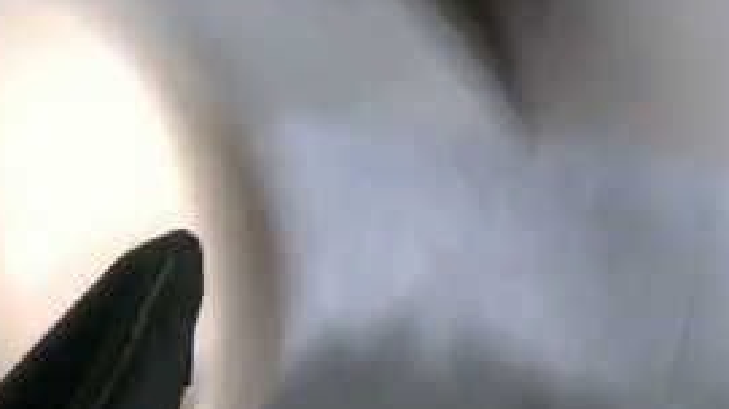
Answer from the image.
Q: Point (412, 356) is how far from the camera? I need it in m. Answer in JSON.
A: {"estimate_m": 0.765}
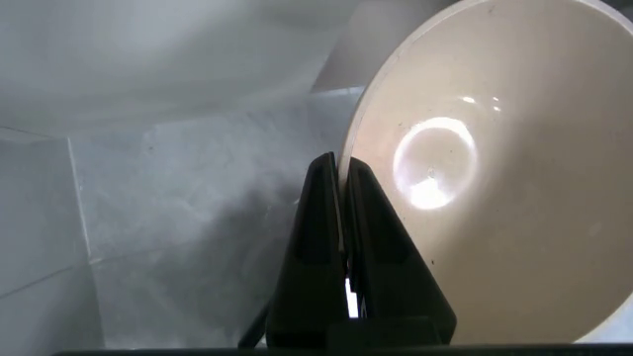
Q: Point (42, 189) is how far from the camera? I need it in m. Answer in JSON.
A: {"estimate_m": 0.501}
